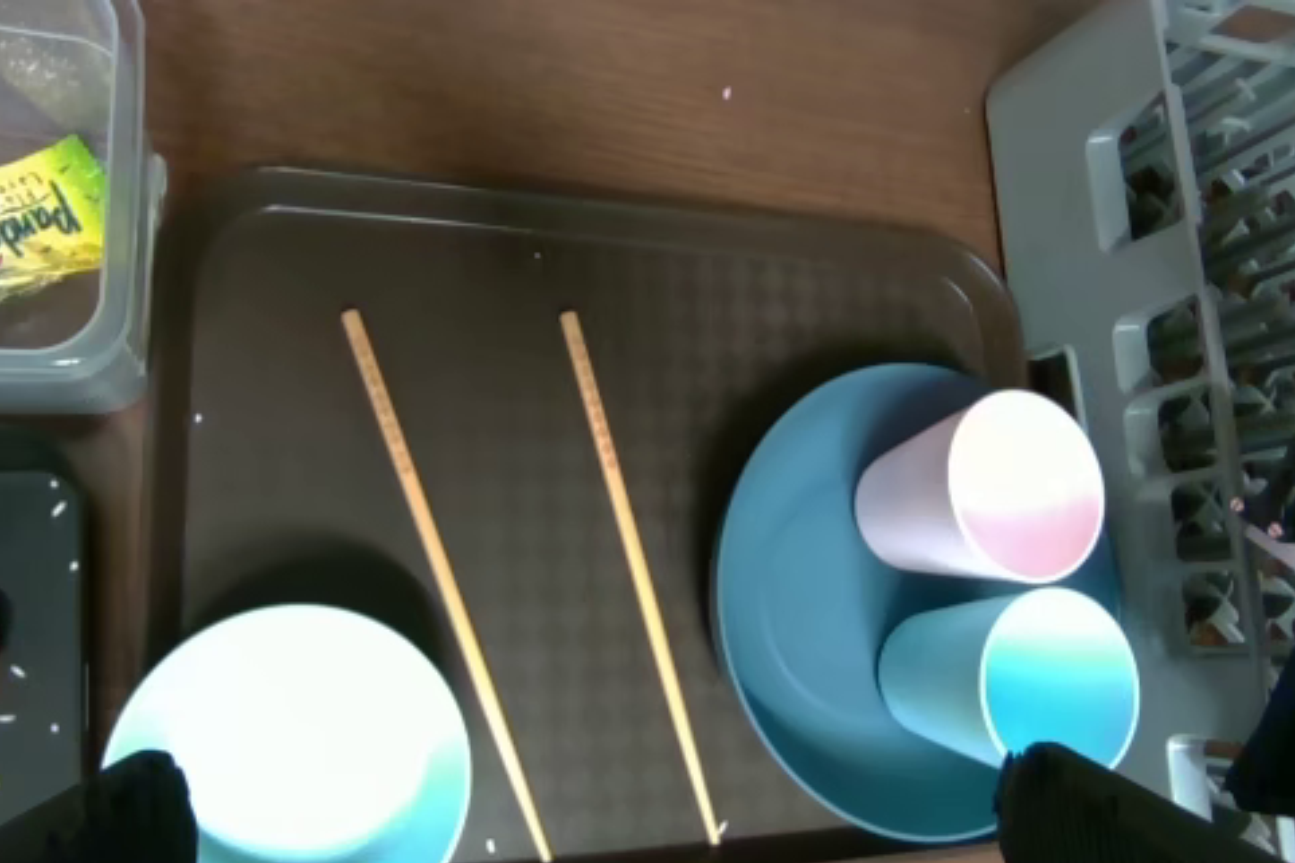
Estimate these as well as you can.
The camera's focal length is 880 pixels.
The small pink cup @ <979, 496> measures 3 inches across.
